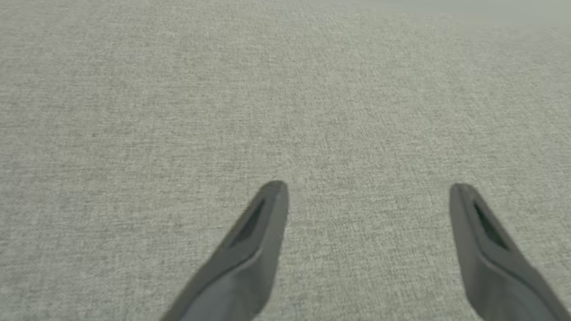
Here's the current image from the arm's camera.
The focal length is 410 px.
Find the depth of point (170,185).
17 centimeters.
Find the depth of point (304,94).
22 centimeters.
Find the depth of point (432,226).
16 centimeters.
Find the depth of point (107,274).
14 centimeters.
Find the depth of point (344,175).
18 centimeters.
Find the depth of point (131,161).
18 centimeters.
